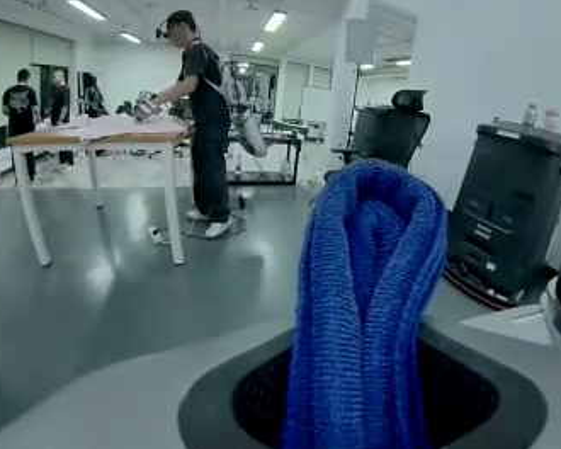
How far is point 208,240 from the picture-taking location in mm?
1893

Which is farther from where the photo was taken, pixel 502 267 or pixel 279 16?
pixel 279 16

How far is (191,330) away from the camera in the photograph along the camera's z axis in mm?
1185

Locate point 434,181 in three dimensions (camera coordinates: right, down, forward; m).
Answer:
(1.658, -0.458, 2.415)

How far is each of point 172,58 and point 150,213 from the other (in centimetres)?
482.9

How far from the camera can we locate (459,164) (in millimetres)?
2037

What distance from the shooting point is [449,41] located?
1.89m

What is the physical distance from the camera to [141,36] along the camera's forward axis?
15.763 feet

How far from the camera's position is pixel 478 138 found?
1.14m

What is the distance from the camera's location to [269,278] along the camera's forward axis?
1.54m

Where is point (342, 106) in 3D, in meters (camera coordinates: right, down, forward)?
(0.642, -1.318, 2.601)

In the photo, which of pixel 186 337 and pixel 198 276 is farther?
pixel 198 276

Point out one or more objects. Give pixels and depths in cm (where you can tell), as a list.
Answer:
- blue knitted cloth (364,325)
- table (92,140)
- person (204,114): 169.5 cm
- dark cabinet (509,210): 99.4 cm

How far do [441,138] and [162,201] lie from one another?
289.9 cm

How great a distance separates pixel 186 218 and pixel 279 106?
12.239 ft

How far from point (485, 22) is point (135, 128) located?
9.749ft

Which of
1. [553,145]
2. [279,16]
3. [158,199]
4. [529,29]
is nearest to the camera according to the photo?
[553,145]

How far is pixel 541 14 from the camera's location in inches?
35.06
